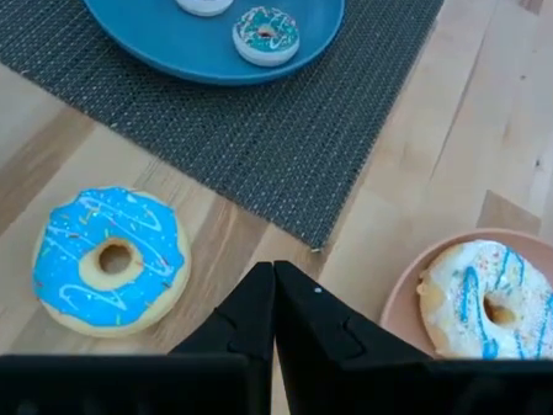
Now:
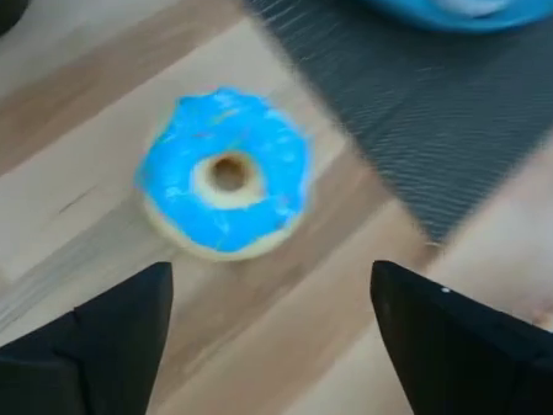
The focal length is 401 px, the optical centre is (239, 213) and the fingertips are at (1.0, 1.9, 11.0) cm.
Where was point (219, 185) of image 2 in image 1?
[110, 270]
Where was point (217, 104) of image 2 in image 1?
[83, 205]
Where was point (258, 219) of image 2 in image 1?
[146, 286]
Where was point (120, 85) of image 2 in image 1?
[3, 217]
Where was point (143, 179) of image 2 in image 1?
[37, 289]
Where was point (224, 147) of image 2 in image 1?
[99, 239]
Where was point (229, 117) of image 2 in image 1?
[96, 213]
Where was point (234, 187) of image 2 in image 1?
[125, 266]
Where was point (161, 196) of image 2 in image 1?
[56, 299]
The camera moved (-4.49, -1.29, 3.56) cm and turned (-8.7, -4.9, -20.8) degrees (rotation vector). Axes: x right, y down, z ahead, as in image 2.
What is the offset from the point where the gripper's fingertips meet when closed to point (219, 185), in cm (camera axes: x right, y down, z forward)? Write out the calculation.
In image 1: (110, 270)
Lens distortion: small
With the camera's turn undone = (110, 270) rotated by (8.7, 4.9, 20.8) degrees = (146, 167)
Parallax in x = 146 − 219 = -73 px
Pixels from centre = 146 − 239 = -93 px
Depth = (focal length × move right − pixels from centre × move ahead) / parallax = (401 × (-4.49) − (-93) × 3.56) / (-73) = (-1800.49 − (-331.08)) / (-73) = -1469.41 / (-73) = 20.1 cm
Right of the camera = (x − centre x) × depth / focal length = (219 − 239) × 20.1 / 401 = -1.0 cm
Down from the camera = (y − centre y) × depth / focal length = (185 − 213) × 20.1 / 401 = -1.4 cm
Offset = (right, down, depth) − fingertips = (-1.0, -1.4, 20.1) − (1.0, 1.9, 11.0) = (-2.0, -3.3, 9.1) cm
Between the fingers? no
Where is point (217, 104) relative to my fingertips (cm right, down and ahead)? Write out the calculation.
In image 1: (83, 205)
Lens distortion: small
With the camera's turn undone = (83, 205) rotated by (8.7, 4.9, 20.8) degrees = (141, 97)
Parallax in x = 141 − 217 = -76 px
Pixels from centre = 141 − 239 = -98 px
Depth = (focal length × move right − pixels from centre × move ahead) / parallax = (401 × (-4.49) − (-98) × 3.56) / (-76) = (-1800.49 − (-348.88)) / (-76) = -1451.61 / (-76) = 19.1 cm
Right of the camera = (x − centre x) × depth / focal length = (217 − 239) × 19.1 / 401 = -1.0 cm
Down from the camera = (y − centre y) × depth / focal length = (104 − 213) × 19.1 / 401 = -5.2 cm
Offset = (right, down, depth) − fingertips = (-1.0, -5.2, 19.1) − (1.0, 1.9, 11.0) = (-2.0, -7.1, 8.1) cm
Between the fingers? no
